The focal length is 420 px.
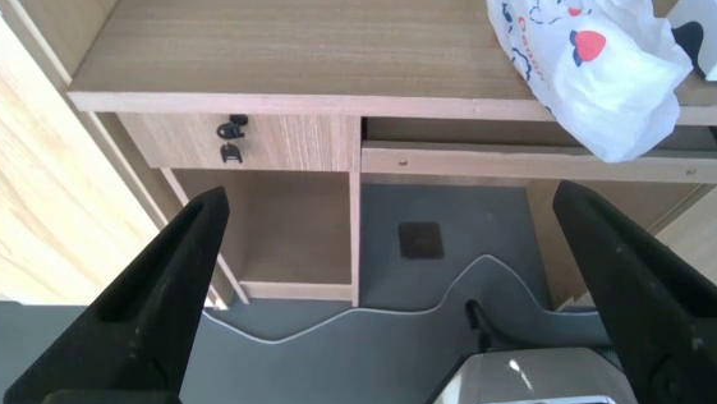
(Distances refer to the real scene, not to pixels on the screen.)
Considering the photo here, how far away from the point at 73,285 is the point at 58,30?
650 millimetres

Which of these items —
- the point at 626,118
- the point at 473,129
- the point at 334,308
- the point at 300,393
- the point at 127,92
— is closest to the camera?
the point at 626,118

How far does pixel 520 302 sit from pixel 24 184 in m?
1.028

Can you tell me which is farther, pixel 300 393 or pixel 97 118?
pixel 300 393

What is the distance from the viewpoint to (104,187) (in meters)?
0.593

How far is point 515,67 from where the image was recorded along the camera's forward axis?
467 mm

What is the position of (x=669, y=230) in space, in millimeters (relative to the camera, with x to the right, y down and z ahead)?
(501, 47, 689)

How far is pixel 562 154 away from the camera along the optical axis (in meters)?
0.540

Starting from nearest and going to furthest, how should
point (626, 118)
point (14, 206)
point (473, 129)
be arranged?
point (626, 118) → point (473, 129) → point (14, 206)

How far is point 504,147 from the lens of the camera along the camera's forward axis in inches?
21.38

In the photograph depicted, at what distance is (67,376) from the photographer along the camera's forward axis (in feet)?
0.226

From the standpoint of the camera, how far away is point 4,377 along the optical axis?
941 millimetres

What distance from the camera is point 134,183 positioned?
1.946ft

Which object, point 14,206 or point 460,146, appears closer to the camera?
point 460,146

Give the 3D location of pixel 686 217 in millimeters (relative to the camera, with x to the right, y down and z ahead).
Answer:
(503, 24, 656)

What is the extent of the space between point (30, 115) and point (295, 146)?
0.308 metres

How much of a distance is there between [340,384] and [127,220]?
0.568m

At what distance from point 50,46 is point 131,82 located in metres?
0.081

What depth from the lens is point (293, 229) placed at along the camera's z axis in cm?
101.6

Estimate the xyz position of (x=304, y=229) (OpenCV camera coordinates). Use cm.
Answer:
(-13.2, 6.8, 101.7)

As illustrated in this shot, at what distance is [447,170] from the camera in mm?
567

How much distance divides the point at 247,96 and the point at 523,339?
87.9 cm

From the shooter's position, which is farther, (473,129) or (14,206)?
(14,206)
